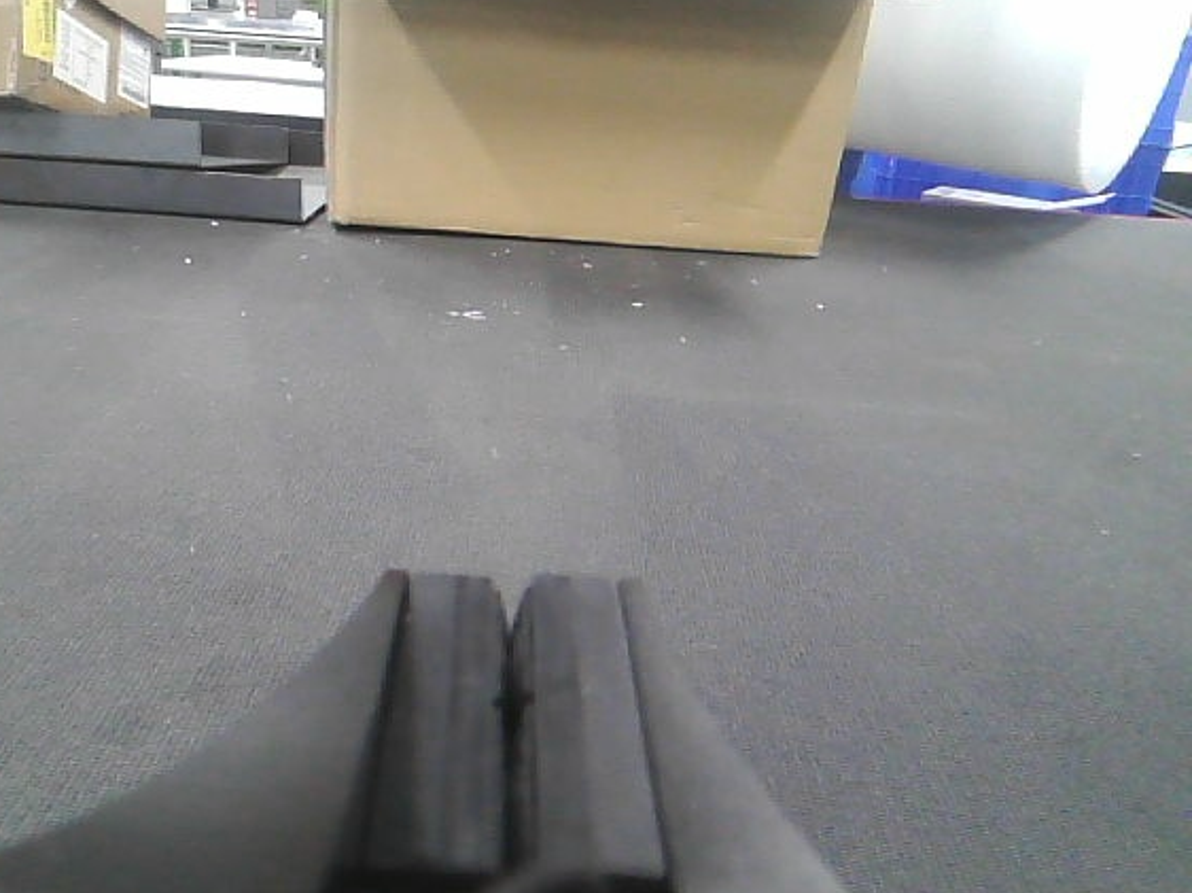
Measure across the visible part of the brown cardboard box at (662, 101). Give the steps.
Actual span ≈ 43.5 cm
Edge pixels: (330, 86), (849, 110)
Span in the image = √((849 - 330)² + (110 - 86)²) = 520 px
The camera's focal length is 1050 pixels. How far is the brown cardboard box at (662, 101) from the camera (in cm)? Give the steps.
Depth = focal length · actual span / span in the image = 1050 · 43.5 / 520 = 87.8 cm
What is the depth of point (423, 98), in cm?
86.5
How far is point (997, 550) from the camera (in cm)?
44.7
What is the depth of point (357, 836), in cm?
7.2
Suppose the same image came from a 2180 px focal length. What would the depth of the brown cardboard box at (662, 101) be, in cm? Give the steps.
Depth = focal length · actual span / span in the image = 2180 · 43.5 / 520 = 182.4 cm
